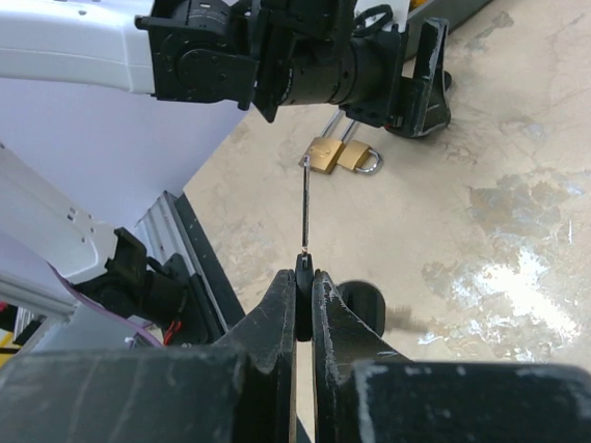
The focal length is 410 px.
[INFO] the spot at pixel (146, 334) camera depth: 59.5 cm.
[INFO] measured distance the spot at pixel (289, 292) to the spot at pixel (146, 334): 54.2 cm.
[INFO] distance from the spot at pixel (284, 394) to the spot at pixel (564, 72): 44.2 cm.
[INFO] camera depth of the spot at pixel (289, 292): 11.8 cm.
